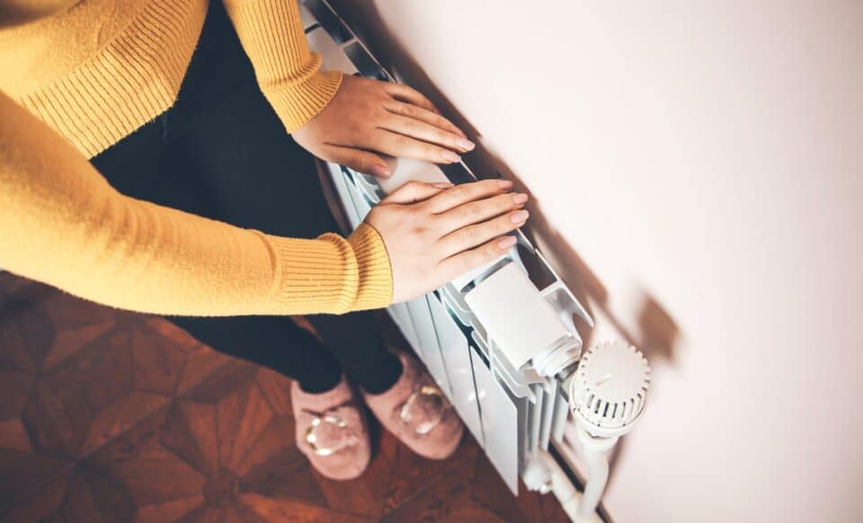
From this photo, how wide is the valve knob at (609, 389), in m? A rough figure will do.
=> Probably around 0.06m.
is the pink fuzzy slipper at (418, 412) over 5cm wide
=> Yep
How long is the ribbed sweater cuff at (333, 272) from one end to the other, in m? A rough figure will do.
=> It measures roughly 0.10m.
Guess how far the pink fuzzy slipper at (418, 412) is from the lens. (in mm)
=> Approximately 1230mm.
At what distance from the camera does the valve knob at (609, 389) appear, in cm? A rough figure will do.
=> Looks like 61cm.
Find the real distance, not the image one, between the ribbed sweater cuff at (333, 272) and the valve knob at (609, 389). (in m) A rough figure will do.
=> Estimated: 0.25m.
